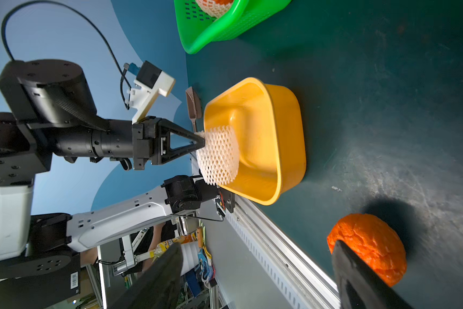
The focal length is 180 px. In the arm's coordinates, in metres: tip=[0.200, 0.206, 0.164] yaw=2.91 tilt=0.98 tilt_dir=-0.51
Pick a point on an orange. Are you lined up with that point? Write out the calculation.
Orange: pixel (364, 232)
Spot straight below the gripper: (384, 183)
Error right in the picture ~ 0.005 m, after correcting for the viewing angle (in raw pixels, the point is left of the landing spot)
Error up in the picture ~ -0.034 m
Picture right, in the arm's axes = (cos(yaw), sin(yaw)) = (cos(2.91), sin(2.91)) = (-0.973, 0.230)
Picture up, in the arm's axes = (-sin(yaw), cos(yaw)) = (-0.230, -0.973)
Move = error right * picture right + error up * picture up = 0.005 * (-0.973, 0.230) + (-0.034) * (-0.230, -0.973) = (0.003, 0.034) m
Target = tip + move = (0.200, 0.206) + (0.003, 0.034) = (0.203, 0.240) m
Length of the move = sqrt(0.003**2 + 0.034**2) = 0.034 m
Lined up (within 0.02 m)? 0.034 >= 0.02, so no
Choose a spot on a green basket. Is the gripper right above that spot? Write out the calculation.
Green basket: pixel (216, 29)
Spot straight below the gripper: (384, 183)
Error right in the picture ~ -0.166 m
Error up in the picture ~ 0.156 m
Picture right, in the arm's axes = (cos(yaw), sin(yaw)) = (cos(2.91), sin(2.91)) = (-0.973, 0.230)
Picture up, in the arm's axes = (-sin(yaw), cos(yaw)) = (-0.230, -0.973)
Move = error right * picture right + error up * picture up = -0.166 * (-0.973, 0.230) + 0.156 * (-0.230, -0.973) = (0.126, -0.190) m
Target = tip + move = (0.200, 0.206) + (0.126, -0.190) = (0.326, 0.016) m
Length of the move = sqrt(0.126**2 + (-0.190)**2) = 0.228 m
Lined up (within 0.02 m)? 0.228 >= 0.02, so no
